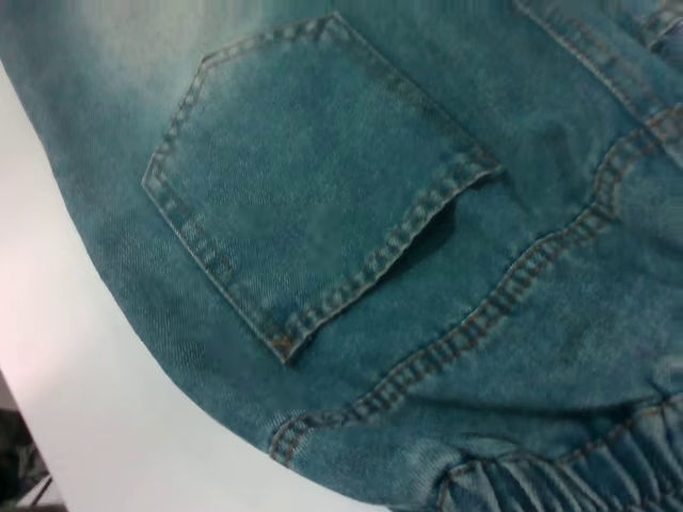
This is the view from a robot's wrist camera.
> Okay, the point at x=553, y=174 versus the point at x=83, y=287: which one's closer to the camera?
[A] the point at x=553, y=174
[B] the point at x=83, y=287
A
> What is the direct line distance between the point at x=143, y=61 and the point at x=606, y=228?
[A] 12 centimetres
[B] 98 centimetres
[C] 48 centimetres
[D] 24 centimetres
D
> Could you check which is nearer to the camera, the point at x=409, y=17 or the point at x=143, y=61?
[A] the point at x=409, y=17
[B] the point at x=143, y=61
A
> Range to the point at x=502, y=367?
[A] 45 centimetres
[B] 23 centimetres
B
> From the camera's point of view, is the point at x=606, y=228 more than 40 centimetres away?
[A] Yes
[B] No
B
